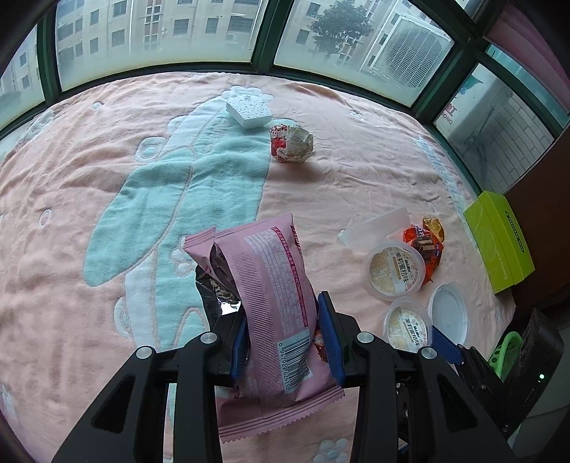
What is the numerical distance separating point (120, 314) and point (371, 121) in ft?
1.908

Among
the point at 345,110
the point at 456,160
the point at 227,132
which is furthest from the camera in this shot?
the point at 456,160

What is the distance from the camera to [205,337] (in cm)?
7.7

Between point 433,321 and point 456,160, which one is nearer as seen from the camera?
point 433,321

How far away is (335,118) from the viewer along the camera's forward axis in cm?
38.9

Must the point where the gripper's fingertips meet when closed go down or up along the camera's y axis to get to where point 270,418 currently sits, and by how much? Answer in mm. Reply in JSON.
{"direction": "down", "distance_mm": 59}

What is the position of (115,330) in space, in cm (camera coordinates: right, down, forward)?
(-14.6, 7.6, 13.7)

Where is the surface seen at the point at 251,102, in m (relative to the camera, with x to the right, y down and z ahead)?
(-0.051, -0.219, 0.291)

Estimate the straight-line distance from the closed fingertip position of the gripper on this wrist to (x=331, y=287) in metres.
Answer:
0.094

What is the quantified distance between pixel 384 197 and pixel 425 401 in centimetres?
30.6

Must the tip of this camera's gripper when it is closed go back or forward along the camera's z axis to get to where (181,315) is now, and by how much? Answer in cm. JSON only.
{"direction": "forward", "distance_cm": 3.4}

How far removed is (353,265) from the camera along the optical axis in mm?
230

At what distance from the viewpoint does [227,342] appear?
0.254ft

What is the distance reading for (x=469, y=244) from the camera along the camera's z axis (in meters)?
0.332

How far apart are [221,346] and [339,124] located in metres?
0.433

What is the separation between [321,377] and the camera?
105 mm

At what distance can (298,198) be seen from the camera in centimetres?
25.5

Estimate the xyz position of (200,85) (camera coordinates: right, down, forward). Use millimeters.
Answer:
(-170, -319, 338)

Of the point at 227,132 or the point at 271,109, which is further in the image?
the point at 271,109

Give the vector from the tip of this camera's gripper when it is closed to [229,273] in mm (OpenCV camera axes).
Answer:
(-26, -20, -29)

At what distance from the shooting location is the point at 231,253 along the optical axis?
4.00 inches

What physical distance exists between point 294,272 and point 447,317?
0.245 meters

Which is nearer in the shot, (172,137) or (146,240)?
(146,240)

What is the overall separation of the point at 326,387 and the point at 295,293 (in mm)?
61

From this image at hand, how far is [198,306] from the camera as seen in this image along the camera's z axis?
0.563ft

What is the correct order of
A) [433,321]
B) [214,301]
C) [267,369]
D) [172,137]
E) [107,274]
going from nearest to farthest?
[267,369] → [214,301] → [107,274] → [433,321] → [172,137]

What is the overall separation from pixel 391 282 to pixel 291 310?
0.156 metres
